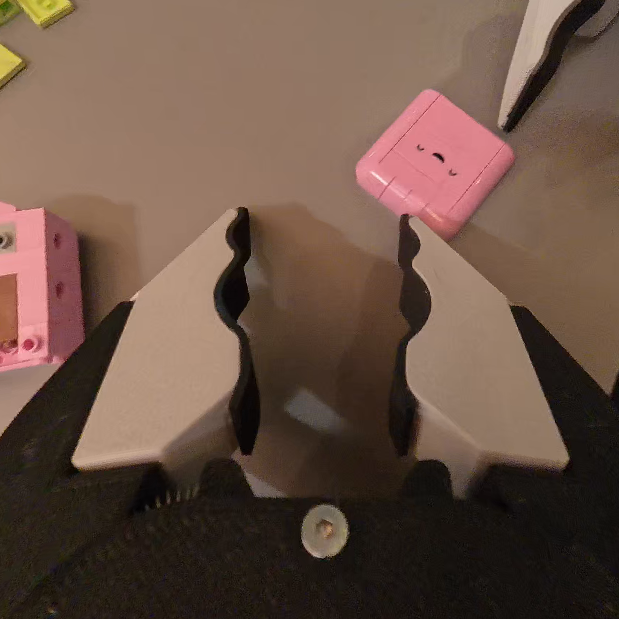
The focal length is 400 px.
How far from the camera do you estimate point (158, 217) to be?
152 mm

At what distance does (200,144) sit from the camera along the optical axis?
0.155 m

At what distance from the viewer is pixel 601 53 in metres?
0.160

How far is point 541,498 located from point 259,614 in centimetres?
4.0

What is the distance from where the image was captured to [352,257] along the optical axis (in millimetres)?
152

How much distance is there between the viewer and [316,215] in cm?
15.3

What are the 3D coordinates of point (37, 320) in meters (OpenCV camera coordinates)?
(-0.078, 0.001, 0.122)

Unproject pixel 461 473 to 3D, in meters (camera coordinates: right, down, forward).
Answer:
(0.025, 0.026, 0.070)

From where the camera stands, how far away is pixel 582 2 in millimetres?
115

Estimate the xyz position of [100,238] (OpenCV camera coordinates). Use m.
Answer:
(-0.077, -0.028, 0.151)

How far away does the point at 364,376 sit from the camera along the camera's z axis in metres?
0.148

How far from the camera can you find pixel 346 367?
0.148 m

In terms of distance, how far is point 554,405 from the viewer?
71 mm
